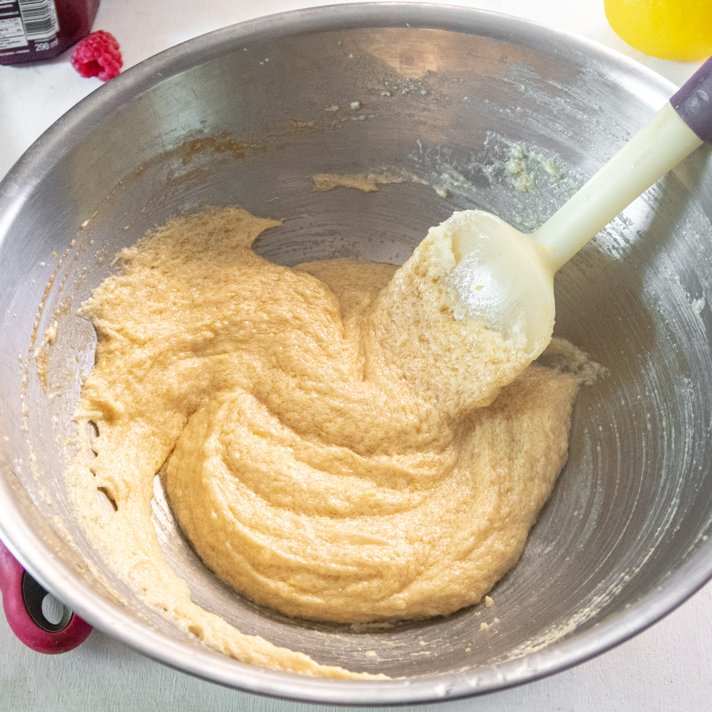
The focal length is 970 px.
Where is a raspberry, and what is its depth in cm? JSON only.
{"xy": [97, 56], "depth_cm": 43.0}
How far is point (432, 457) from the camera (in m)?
0.391
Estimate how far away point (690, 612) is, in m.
0.370
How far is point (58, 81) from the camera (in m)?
0.445
